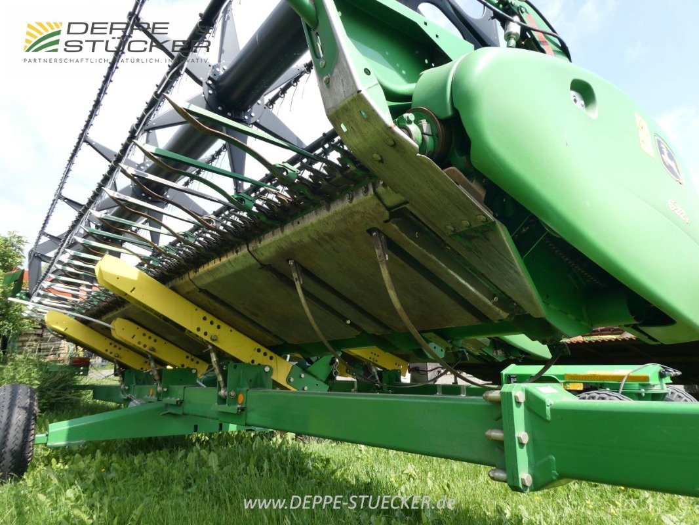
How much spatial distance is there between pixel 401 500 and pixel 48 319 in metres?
5.98

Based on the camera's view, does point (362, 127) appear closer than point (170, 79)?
Yes

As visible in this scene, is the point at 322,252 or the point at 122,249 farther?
the point at 122,249

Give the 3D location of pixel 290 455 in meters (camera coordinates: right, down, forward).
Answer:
(-0.47, 1.53, 3.86)

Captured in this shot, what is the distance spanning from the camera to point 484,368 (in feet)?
23.5

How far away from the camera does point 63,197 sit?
566cm

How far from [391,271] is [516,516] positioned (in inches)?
63.1

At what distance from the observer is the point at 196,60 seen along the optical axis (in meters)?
3.39

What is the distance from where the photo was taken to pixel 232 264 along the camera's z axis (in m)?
2.92

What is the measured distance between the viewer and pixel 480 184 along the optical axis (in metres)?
1.62

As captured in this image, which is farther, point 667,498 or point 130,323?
point 130,323

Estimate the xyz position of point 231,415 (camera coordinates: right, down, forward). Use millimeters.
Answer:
(-703, 915, 2910)

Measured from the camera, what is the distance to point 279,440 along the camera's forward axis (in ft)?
15.8

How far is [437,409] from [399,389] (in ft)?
9.29

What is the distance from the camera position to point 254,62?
332cm

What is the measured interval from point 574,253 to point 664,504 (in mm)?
2163

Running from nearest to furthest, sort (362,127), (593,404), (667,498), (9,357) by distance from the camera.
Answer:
(593,404), (362,127), (667,498), (9,357)

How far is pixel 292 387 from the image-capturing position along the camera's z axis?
355 cm

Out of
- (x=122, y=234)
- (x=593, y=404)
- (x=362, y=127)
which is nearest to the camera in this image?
(x=593, y=404)

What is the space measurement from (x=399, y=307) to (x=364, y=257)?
1.35 feet

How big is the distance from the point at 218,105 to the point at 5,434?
2.89 meters

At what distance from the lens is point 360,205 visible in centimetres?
195

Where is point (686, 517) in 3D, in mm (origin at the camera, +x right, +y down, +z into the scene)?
(1905, 1438, 2750)
